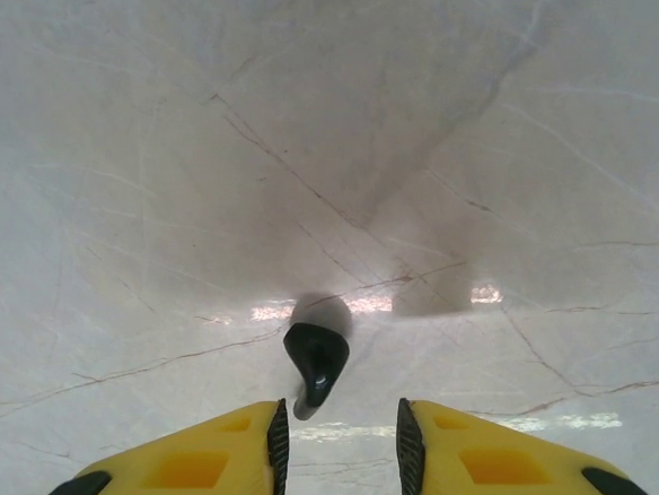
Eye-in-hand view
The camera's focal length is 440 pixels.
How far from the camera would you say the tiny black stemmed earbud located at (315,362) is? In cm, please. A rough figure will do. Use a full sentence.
The estimated depth of the tiny black stemmed earbud located at (315,362) from the camera is 11 centimetres.
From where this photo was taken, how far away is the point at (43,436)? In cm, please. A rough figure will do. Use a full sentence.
From the viewpoint of this photo, the point at (43,436) is 14 centimetres away.
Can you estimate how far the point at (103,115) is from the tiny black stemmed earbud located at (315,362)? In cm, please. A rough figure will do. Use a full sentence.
distance from the tiny black stemmed earbud located at (315,362) to the point at (103,115) is roughly 7 centimetres
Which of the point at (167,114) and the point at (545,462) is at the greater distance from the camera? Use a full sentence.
Looking at the point at (167,114) and the point at (545,462), the one further back is the point at (167,114).
